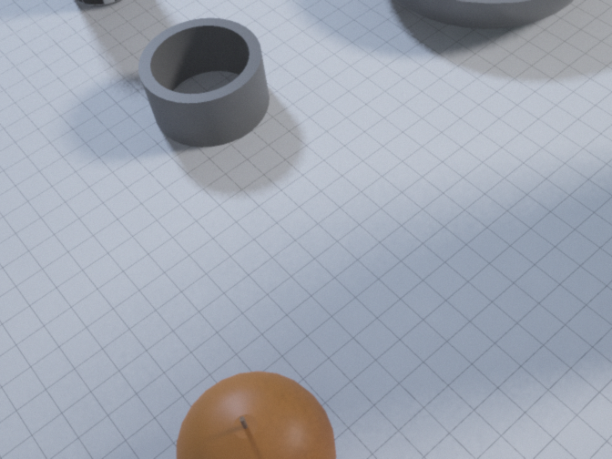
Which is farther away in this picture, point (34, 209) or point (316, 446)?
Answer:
Point (34, 209).
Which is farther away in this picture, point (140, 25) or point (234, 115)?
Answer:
Point (140, 25).
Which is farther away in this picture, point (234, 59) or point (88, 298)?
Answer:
Point (234, 59).
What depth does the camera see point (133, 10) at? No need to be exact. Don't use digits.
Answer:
Sixty-seven centimetres.
